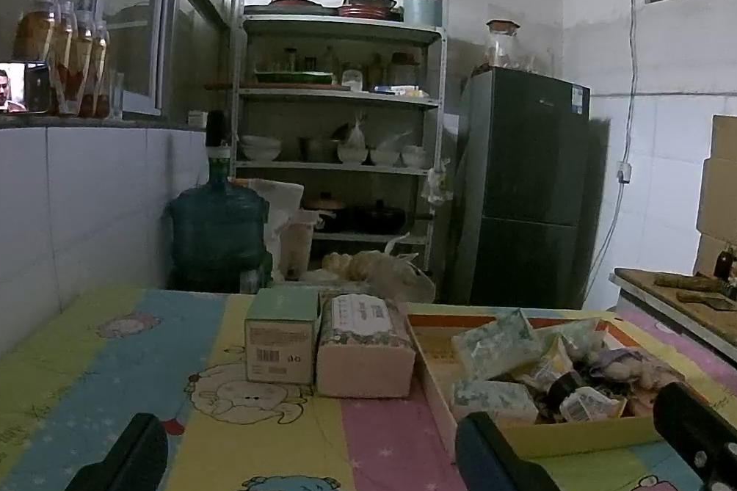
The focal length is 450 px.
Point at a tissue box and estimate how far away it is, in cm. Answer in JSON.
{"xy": [364, 342], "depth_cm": 38.9}
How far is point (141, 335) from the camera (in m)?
0.510
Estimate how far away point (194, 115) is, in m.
1.502
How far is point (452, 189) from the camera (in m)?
2.354
